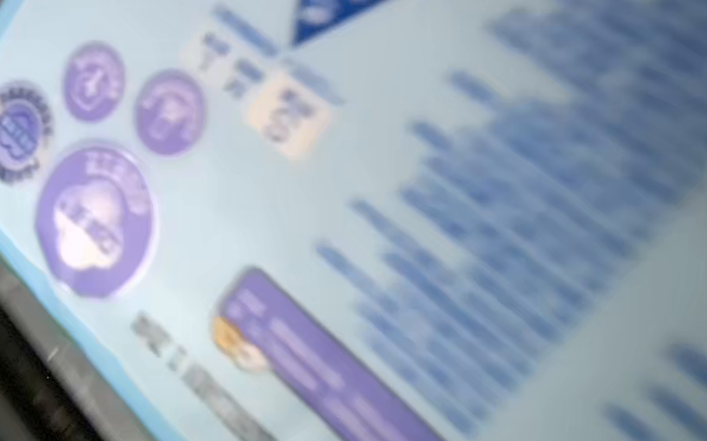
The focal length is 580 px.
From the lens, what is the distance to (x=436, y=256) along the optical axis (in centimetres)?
7.8

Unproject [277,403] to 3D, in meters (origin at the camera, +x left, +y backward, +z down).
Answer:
(0.011, -0.081, 0.024)

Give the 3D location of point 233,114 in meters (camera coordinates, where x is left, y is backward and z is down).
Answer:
(0.018, -0.084, -0.015)

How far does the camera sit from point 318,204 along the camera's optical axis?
0.081 meters

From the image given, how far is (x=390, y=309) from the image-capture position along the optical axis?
0.079 meters

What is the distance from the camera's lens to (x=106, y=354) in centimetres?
8.7

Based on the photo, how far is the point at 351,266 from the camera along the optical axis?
0.080m

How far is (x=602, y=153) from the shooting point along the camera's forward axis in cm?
7.6

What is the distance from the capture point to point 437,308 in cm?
7.8

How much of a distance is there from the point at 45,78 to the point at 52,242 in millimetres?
26

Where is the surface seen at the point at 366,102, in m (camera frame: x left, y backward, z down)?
(-0.001, -0.081, -0.015)

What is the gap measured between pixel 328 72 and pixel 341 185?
15 millimetres

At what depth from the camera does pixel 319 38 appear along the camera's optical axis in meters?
0.083

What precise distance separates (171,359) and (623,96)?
0.217 feet

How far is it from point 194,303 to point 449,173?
0.128 ft

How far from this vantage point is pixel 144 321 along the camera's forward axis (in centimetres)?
8.4

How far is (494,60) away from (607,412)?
1.60 inches
